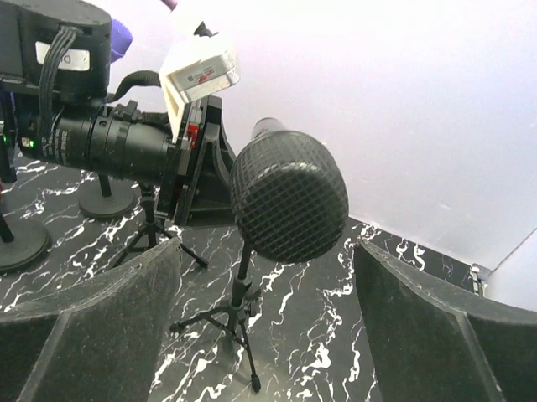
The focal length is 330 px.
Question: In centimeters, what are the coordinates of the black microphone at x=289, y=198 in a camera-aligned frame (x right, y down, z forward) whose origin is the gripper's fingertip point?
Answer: (0.8, -2.1, -4.9)

